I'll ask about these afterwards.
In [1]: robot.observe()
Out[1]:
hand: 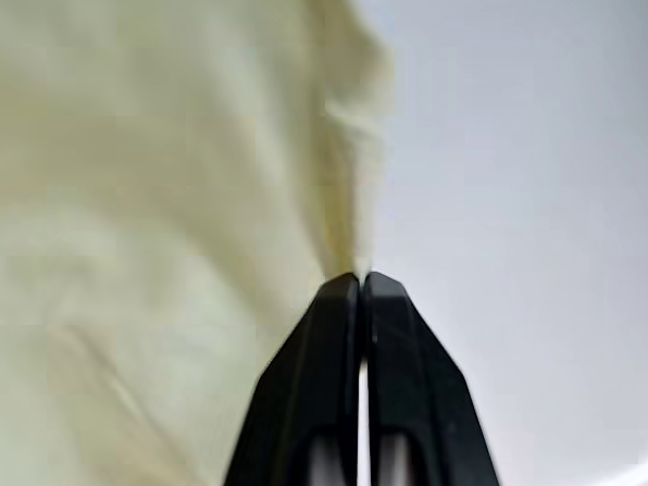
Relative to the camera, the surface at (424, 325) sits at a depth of 6.7 cm.
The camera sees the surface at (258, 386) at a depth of 6.1 cm.
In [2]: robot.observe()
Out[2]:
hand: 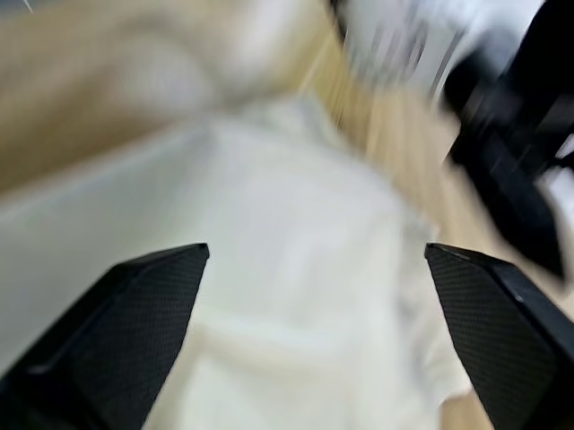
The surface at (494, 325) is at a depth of 6.4 cm.
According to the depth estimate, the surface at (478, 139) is 15.1 cm from the camera.
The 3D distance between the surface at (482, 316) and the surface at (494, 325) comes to 0.5 cm.
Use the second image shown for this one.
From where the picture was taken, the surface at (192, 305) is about 9.0 cm away.
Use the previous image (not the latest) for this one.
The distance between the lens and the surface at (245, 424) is 5.8 cm.
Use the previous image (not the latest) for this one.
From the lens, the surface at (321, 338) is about 6.5 cm away.
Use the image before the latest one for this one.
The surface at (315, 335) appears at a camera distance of 6.6 cm.
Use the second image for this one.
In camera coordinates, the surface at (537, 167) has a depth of 13.5 cm.
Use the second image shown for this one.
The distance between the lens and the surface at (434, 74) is 16.5 cm.
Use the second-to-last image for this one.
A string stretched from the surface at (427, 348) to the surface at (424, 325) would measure 0.6 cm.
